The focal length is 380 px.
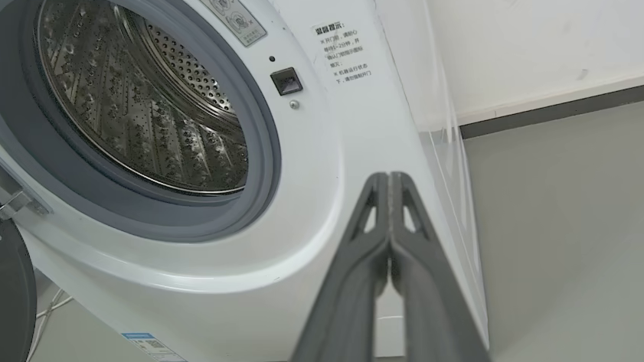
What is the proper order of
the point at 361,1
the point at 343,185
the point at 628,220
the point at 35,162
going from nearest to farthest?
1. the point at 361,1
2. the point at 343,185
3. the point at 35,162
4. the point at 628,220

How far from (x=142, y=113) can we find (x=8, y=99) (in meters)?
0.300

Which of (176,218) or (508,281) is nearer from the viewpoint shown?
(176,218)

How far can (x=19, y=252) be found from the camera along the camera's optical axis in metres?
0.520

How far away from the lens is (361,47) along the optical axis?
0.274m

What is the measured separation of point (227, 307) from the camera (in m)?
0.565

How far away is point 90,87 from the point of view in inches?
26.31

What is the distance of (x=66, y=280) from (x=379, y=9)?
604 mm

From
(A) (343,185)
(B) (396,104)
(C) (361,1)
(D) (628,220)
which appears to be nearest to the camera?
(C) (361,1)

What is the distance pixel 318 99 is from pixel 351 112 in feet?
0.116

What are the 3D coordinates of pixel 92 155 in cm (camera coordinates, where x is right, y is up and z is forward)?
(-30.7, 3.5, 55.5)

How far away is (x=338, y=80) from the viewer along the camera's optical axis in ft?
0.971

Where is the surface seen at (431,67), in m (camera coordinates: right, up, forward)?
(0.154, 0.161, 0.511)

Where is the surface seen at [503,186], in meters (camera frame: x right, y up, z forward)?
(0.393, -0.012, 0.773)

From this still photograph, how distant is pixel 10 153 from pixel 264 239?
30.7 centimetres

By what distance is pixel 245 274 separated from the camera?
20.89 inches

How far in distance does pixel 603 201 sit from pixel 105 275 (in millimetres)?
827

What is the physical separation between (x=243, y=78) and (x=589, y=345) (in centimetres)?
56.1

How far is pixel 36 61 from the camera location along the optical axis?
1.592 ft

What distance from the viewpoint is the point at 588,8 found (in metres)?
0.678

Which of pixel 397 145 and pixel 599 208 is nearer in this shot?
pixel 397 145

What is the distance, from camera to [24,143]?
0.477 m

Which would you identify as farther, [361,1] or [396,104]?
[396,104]
